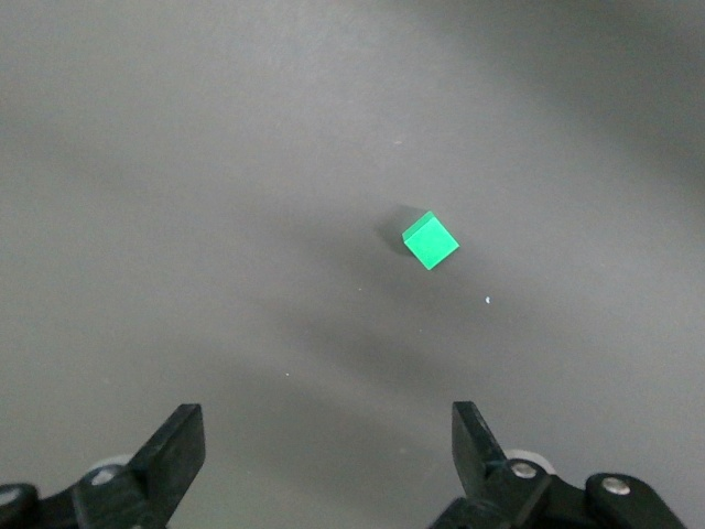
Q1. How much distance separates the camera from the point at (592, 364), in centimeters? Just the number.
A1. 45

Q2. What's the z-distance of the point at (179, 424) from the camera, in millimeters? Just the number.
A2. 132

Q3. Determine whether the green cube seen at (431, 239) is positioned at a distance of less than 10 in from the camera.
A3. No.

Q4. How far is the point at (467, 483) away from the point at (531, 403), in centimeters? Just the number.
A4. 37

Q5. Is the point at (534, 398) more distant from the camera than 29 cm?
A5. Yes.

